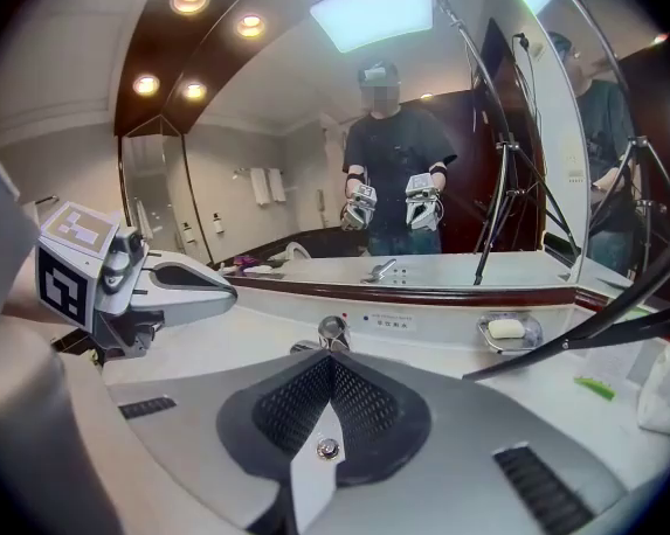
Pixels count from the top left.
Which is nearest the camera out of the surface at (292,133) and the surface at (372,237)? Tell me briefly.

The nearer one is the surface at (372,237).

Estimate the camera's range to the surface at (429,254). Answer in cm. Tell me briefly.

The camera is 80.5cm from the surface at (429,254).

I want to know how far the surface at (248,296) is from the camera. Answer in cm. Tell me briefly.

It's roughly 59.3cm from the lens.

